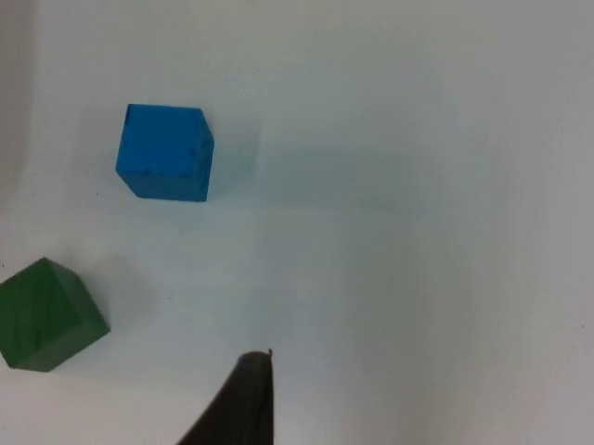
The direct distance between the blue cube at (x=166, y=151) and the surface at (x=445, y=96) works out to 21cm.
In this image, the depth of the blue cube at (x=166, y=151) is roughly 37cm.
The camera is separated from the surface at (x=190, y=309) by 39cm.
